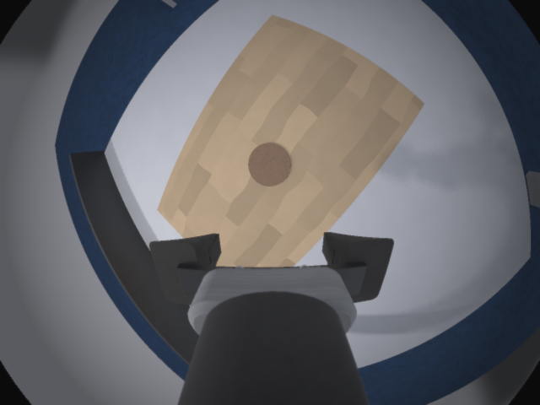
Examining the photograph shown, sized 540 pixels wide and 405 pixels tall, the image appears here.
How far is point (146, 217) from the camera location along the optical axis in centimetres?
53.6

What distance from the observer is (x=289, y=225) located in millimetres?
396

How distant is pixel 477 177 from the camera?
0.803 ft

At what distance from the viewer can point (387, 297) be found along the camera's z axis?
0.362 meters

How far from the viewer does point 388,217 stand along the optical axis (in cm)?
33.3

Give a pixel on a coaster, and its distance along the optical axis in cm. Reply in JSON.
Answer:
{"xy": [269, 164], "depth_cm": 37.8}

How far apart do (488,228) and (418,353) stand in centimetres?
193.3

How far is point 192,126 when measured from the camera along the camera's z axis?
41.7cm

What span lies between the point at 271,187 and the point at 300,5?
44.1cm

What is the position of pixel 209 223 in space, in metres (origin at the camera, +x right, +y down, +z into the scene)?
(-0.147, 0.050, 0.456)

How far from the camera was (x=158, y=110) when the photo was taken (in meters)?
0.441

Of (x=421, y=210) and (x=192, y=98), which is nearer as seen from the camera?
(x=421, y=210)

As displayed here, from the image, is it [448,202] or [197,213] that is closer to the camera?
[448,202]

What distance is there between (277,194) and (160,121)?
14.96 inches

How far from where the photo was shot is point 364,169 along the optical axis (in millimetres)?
329

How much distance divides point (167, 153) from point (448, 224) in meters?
0.697

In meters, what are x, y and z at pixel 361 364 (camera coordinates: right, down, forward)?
(0.297, 0.527, 0.424)

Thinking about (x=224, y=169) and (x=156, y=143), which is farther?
(x=156, y=143)
